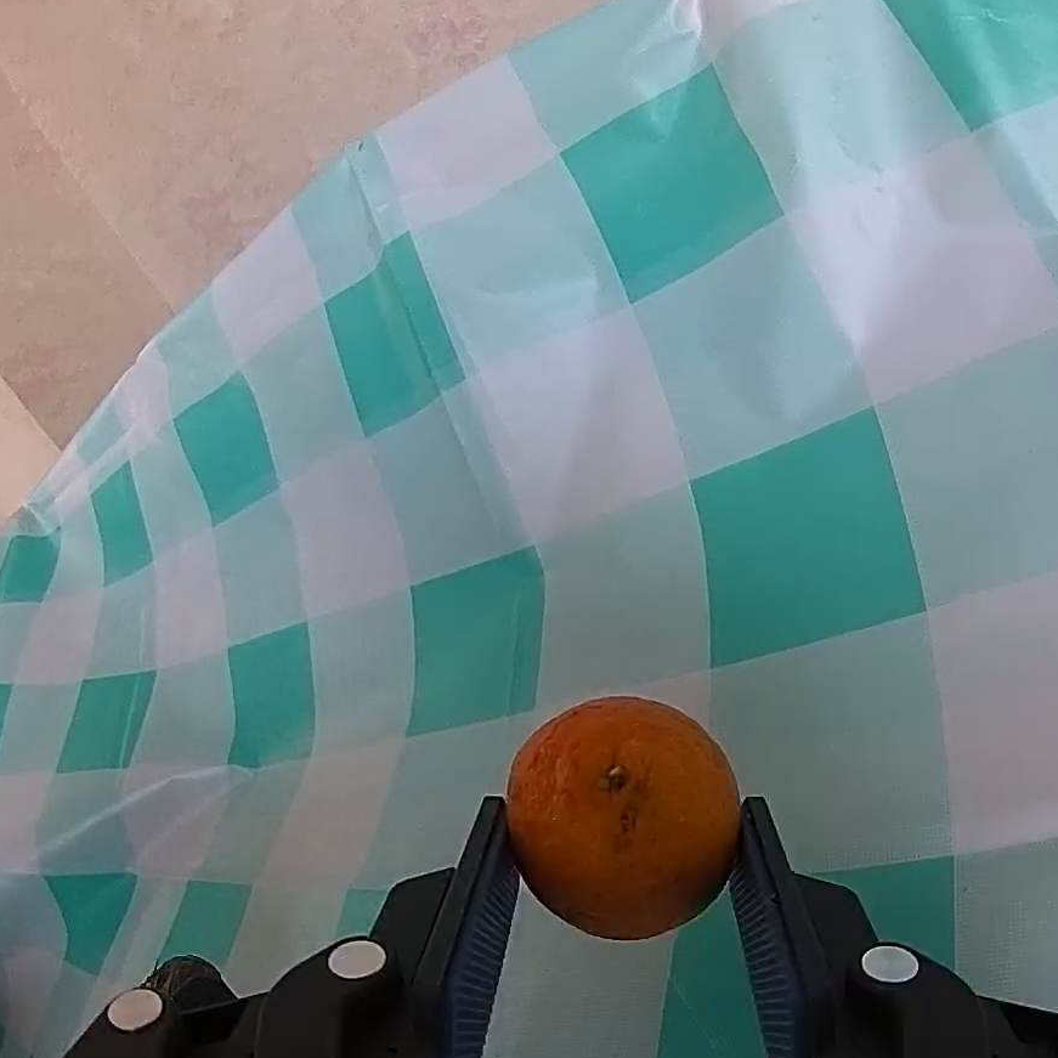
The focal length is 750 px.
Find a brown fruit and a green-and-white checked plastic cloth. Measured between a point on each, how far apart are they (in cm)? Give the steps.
Brown fruit: pixel (622, 804), depth ≈ 10.3 cm
Green-and-white checked plastic cloth: pixel (1007, 344), depth ≈ 15.4 cm
Offset across the image ≈ 13.2 cm
Depth offset = 15.4 - 10.3 = 5.1 cm
Total distance = √(offset across the image² + depth offset²) = √(13.2² + 5.1²) = 14.2 cm
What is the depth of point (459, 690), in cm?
24.3
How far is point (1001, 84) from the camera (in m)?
0.14
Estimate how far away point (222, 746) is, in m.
0.30
